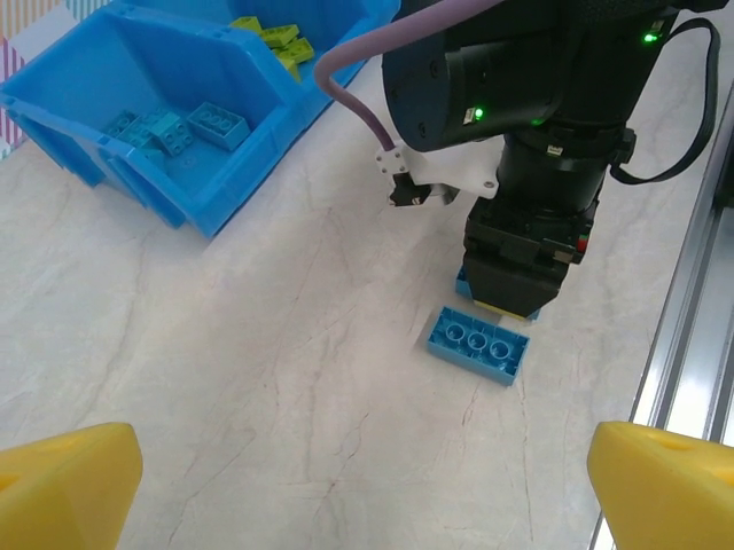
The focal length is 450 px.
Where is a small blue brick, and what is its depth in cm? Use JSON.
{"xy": [483, 348], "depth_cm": 30.8}
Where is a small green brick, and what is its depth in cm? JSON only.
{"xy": [276, 37], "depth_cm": 53.9}
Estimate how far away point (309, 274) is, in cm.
38.8
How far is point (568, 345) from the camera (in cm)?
32.1
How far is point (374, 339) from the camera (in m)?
0.347
